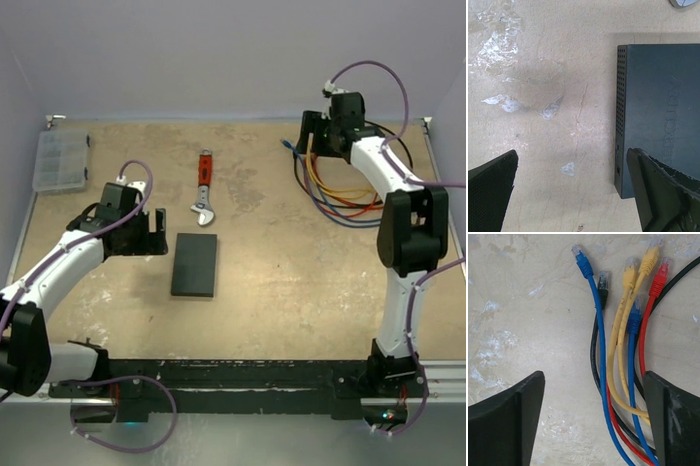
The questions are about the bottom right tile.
**Question:** What's the sideways correction so the jaws line up with the blue plug @ x=583, y=261, in meters?
**Answer:** left 0.012m

**Question:** Check whether the yellow plug @ x=648, y=261 lies right of the TCP.
**Answer:** yes

**Question:** Sighting down the gripper, is the red plug @ x=659, y=274 within 0.03m of that line?
**Answer:** no

